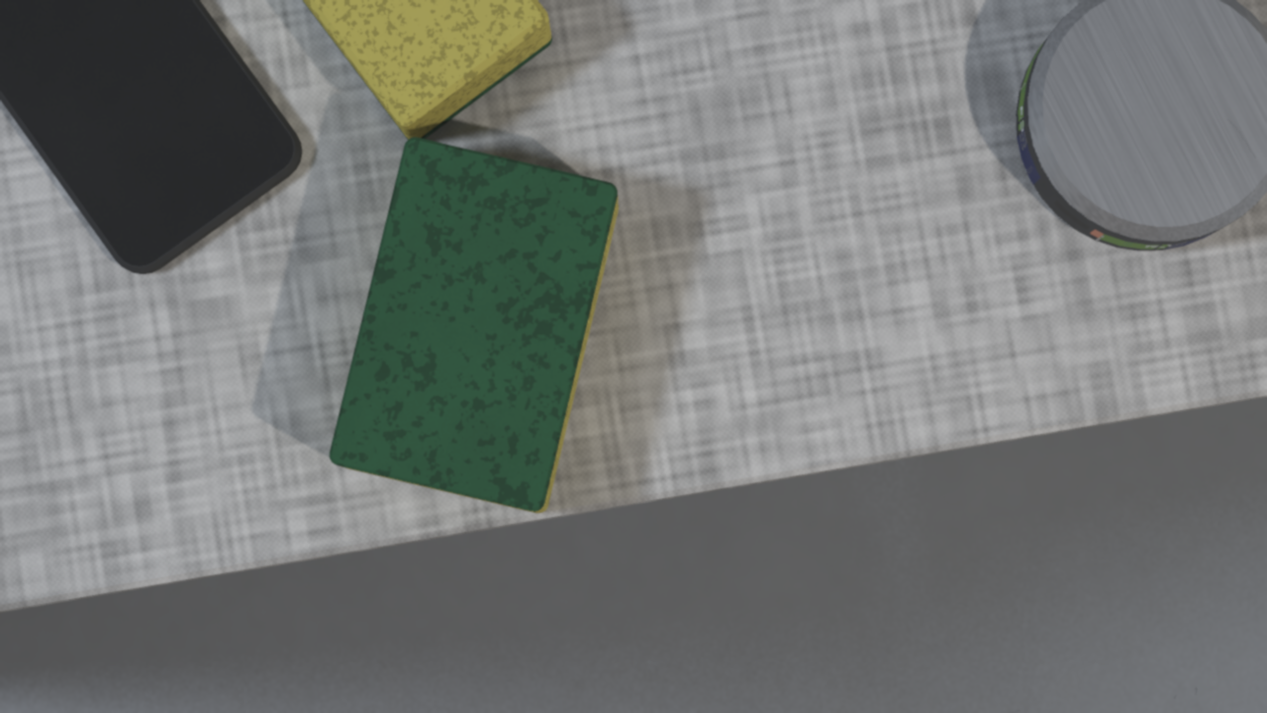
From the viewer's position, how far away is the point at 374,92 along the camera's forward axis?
81.7cm

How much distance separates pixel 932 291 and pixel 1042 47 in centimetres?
8.7

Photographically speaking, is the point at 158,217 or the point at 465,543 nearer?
the point at 158,217

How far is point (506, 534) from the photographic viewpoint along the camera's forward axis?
1749mm

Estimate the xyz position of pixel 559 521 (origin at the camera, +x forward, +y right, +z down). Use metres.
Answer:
(1.749, -0.050, 0.113)

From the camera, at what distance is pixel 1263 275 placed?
840 millimetres

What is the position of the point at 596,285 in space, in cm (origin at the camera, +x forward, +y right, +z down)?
(80.3, -1.2, -2.2)

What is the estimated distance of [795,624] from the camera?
1.744 metres

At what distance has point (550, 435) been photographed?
2.611ft

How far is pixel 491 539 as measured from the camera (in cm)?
174.8

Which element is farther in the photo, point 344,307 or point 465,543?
point 465,543

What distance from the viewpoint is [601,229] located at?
80.1 centimetres

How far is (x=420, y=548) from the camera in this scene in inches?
68.82

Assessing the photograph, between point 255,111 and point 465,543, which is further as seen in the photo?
point 465,543

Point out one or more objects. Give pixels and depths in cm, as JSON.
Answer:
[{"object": "sponge", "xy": [475, 325], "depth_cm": 79.9}]

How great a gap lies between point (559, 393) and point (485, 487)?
0.037 meters

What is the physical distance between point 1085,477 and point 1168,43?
969 mm

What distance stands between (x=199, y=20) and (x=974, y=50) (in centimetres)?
25.5
